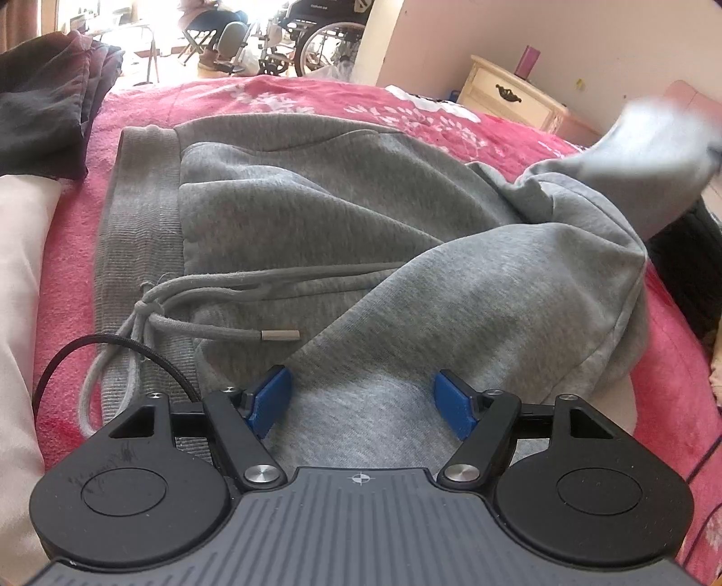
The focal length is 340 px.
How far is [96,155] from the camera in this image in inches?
8.16

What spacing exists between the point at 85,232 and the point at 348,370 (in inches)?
7.63

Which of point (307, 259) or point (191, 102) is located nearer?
point (307, 259)

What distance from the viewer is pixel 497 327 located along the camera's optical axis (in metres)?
0.149

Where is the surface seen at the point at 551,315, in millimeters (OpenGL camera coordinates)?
(95, -9, -152)

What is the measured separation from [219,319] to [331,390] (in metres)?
0.062

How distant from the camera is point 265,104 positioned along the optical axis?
322mm

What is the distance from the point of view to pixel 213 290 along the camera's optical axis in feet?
0.500

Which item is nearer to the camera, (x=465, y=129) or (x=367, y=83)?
(x=465, y=129)

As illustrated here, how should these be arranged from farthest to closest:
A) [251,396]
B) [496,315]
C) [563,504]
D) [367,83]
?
[367,83]
[496,315]
[251,396]
[563,504]

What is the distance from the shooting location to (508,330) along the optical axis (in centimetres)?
14.9

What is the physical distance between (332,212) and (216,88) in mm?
298

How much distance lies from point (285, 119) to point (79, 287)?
0.660ft

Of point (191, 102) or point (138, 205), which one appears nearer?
point (138, 205)

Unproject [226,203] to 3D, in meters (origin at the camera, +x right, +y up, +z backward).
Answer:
(-0.075, 0.052, -0.170)

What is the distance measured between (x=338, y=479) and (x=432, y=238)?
0.556 ft

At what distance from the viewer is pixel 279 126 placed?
0.805ft

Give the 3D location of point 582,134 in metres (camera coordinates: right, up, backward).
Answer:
(0.897, 0.668, -1.048)

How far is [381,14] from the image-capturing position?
1.159m

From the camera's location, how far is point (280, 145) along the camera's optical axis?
24.6 cm

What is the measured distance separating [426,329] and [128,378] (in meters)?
0.135

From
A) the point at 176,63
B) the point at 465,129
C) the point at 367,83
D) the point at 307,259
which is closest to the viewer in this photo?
the point at 307,259

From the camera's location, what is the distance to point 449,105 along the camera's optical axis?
20.69 inches
